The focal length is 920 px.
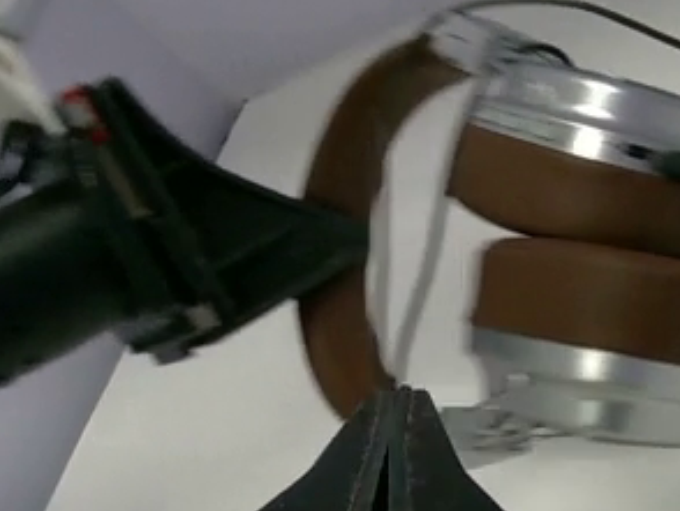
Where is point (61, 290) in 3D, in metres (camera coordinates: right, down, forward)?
(-0.090, 0.012, 0.308)

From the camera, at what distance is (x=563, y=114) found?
238 millimetres

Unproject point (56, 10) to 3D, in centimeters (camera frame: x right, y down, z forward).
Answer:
(-28.2, -24.6, 95.9)

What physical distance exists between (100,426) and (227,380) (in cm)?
17.2

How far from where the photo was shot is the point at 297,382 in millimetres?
635

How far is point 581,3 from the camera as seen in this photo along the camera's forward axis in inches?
24.66

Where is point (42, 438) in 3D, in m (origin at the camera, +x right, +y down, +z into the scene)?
(-0.278, 0.173, 0.883)

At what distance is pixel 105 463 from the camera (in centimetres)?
76.7

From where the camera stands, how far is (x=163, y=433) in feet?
2.38

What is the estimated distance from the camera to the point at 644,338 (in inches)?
8.38

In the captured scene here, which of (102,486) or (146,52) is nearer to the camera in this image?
(102,486)

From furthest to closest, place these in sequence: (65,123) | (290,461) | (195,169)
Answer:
(290,461), (195,169), (65,123)

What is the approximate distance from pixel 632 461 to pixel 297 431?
0.26 metres

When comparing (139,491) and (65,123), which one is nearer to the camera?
(65,123)

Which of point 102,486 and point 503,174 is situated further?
point 102,486

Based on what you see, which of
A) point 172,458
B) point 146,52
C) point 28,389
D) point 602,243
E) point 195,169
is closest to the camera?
point 602,243

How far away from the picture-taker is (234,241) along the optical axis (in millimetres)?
345

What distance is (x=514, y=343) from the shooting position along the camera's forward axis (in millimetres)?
229

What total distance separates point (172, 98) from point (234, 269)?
72.0 centimetres

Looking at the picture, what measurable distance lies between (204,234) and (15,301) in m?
0.07

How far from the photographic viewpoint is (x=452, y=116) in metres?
0.69

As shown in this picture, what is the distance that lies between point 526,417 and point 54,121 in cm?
18.0

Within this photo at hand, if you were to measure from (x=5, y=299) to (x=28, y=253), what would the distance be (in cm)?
1.6
